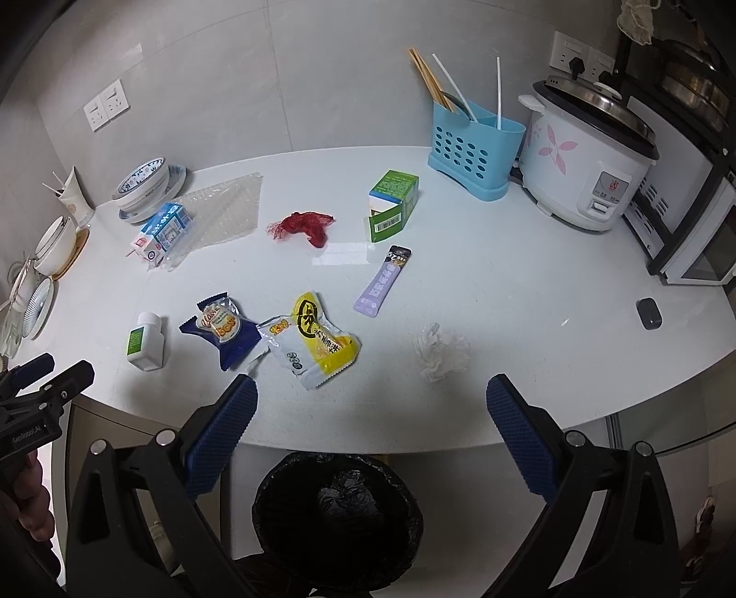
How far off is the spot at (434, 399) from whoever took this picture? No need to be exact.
26 centimetres
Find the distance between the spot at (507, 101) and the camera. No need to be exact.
41 centimetres
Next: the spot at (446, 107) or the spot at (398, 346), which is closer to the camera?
The spot at (398, 346)
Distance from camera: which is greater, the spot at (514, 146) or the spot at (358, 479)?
The spot at (358, 479)
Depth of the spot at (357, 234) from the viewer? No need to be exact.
39 centimetres
